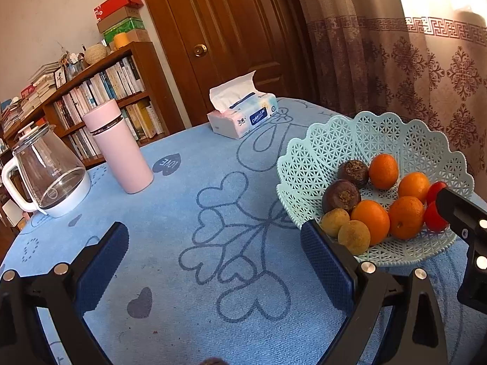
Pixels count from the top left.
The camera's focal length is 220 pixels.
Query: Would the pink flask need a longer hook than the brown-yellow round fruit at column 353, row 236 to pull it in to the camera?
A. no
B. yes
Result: B
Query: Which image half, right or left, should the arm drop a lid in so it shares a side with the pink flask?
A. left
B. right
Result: A
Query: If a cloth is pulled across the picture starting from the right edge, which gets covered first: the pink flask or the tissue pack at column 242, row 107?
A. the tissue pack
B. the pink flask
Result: A
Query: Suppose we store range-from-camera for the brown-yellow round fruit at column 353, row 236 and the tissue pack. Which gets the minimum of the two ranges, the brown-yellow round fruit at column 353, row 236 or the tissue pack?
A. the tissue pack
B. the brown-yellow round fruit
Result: B
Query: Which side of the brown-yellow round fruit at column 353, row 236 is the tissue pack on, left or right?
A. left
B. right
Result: A
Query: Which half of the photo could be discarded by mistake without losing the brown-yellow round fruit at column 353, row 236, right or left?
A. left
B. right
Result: A
